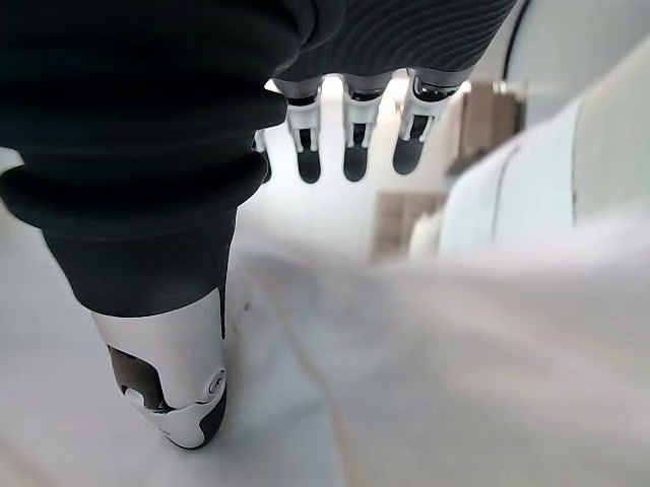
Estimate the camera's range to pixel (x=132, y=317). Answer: 7.9 cm
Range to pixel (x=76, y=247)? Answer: 6.5 cm
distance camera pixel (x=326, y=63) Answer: 8.1 cm
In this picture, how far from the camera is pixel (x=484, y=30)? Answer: 7.1 cm
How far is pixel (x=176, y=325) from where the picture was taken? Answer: 8.6 cm
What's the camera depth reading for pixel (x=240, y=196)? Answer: 6.1 cm
